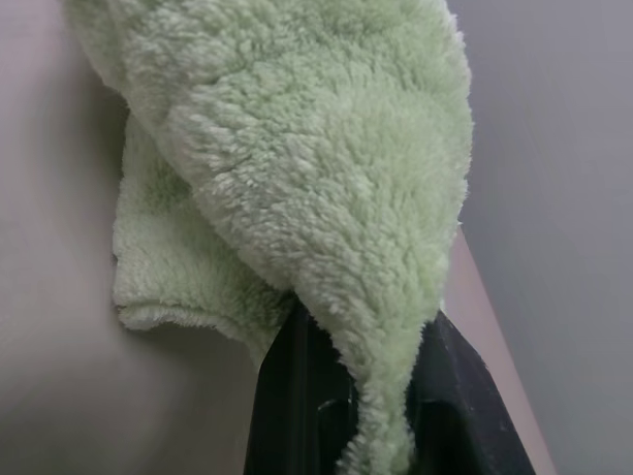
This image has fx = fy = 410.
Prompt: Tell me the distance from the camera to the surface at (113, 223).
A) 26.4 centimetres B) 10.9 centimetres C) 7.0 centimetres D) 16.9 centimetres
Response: B) 10.9 centimetres

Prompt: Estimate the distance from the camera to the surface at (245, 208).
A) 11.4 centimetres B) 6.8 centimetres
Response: B) 6.8 centimetres

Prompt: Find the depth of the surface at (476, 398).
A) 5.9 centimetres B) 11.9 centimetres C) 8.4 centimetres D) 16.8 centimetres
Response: A) 5.9 centimetres

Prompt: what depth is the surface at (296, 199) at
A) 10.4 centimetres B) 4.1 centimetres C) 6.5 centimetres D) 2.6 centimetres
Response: C) 6.5 centimetres

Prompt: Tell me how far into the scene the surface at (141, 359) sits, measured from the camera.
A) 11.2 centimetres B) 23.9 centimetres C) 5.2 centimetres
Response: A) 11.2 centimetres

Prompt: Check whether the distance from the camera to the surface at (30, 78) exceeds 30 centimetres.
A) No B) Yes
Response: A) No

